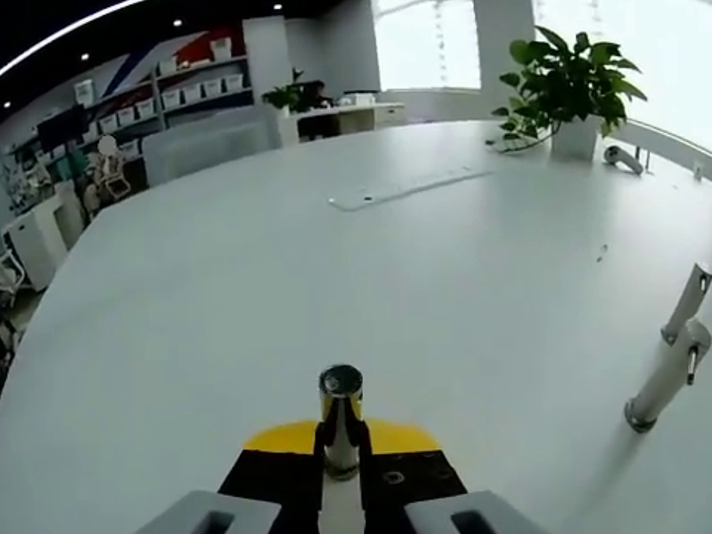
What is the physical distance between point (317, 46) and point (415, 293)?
5.64 metres

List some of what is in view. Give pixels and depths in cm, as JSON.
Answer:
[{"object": "potted plant", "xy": [566, 93], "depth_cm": 53.6}]

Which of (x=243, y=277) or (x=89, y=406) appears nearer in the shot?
(x=89, y=406)

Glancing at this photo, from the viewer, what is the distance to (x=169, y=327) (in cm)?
21.6

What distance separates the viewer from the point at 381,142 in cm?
79.0

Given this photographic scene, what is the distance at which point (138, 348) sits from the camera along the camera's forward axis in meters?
0.20

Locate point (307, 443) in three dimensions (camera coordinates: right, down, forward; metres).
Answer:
(-0.014, 0.054, 0.084)

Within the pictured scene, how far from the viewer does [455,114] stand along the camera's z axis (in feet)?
9.45

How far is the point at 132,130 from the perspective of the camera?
3.54 m

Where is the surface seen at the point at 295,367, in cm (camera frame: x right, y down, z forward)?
(-3.6, 6.0, 17.8)

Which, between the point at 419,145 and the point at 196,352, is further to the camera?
the point at 419,145

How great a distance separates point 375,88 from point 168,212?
162.30 inches

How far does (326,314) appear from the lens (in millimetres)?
219

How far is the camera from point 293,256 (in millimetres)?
294

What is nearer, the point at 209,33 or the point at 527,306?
the point at 527,306

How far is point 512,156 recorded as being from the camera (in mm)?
614

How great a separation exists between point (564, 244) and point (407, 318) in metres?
0.21

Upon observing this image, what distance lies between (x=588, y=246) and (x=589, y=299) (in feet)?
0.34
